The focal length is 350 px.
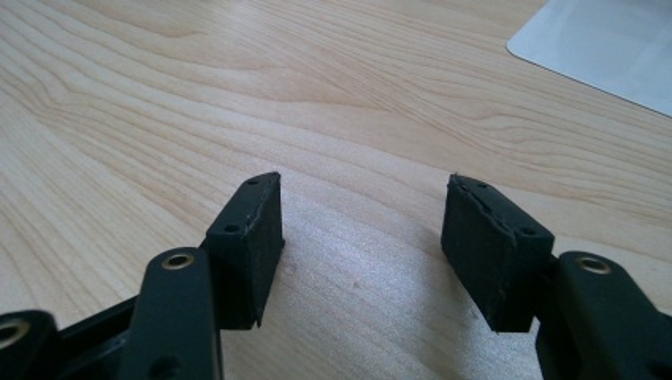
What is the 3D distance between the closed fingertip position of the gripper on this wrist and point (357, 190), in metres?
0.01

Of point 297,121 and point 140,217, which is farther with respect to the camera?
point 297,121

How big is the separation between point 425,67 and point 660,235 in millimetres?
109

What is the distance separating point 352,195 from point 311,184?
0.01 m

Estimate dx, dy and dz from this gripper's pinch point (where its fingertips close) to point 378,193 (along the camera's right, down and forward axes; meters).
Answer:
(0.006, -0.005, 0.006)

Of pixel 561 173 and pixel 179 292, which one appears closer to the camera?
pixel 179 292

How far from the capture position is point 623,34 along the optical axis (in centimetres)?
18.1

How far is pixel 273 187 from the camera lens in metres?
0.08

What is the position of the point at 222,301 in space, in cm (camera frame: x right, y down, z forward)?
(-2.1, 2.1, 6.3)

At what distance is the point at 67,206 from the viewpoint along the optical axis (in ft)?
0.38

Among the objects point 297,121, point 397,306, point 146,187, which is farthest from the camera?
point 297,121

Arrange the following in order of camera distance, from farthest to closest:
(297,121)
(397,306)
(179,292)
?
(297,121), (397,306), (179,292)

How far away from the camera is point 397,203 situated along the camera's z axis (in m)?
0.12

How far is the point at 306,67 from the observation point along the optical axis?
0.16 metres

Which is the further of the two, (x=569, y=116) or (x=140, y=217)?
(x=569, y=116)

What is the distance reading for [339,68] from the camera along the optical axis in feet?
0.53

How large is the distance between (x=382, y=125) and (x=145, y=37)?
13.3 cm

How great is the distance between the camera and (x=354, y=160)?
0.418ft

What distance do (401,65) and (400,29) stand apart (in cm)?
3.2

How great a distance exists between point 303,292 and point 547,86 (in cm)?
14.2

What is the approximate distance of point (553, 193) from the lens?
0.12 meters

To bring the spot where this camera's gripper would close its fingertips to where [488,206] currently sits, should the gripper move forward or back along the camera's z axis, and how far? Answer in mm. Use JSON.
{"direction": "back", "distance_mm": 51}

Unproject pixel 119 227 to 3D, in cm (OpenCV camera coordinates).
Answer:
(-6.9, 1.2, 11.0)

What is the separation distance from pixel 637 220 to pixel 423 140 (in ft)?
0.25

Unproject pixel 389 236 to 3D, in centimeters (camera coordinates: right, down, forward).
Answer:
(1.7, 1.5, 10.9)

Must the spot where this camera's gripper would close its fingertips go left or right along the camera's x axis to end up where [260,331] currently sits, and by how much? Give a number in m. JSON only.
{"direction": "left", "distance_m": 0.029}

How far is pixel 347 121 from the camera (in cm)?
14.0
